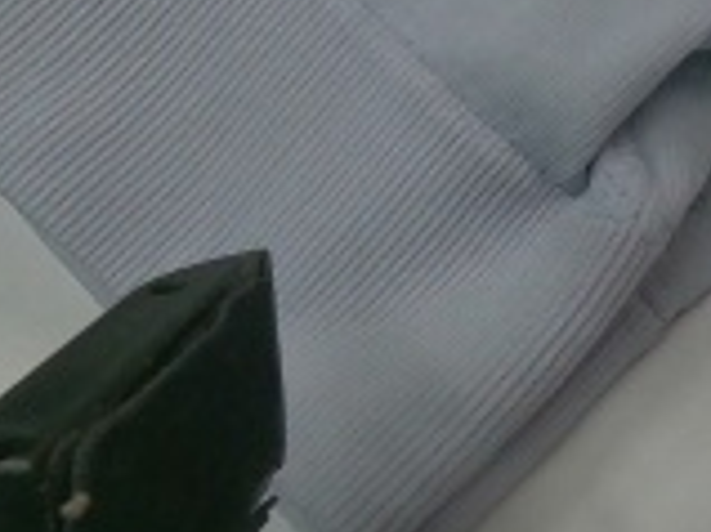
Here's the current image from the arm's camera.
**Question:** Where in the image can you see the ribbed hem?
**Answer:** (248, 163)

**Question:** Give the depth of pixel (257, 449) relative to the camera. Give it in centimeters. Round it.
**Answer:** Close to 9 cm.

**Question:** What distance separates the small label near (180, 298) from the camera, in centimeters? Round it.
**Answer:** I can't answer that: there isn't a small label in the photo.

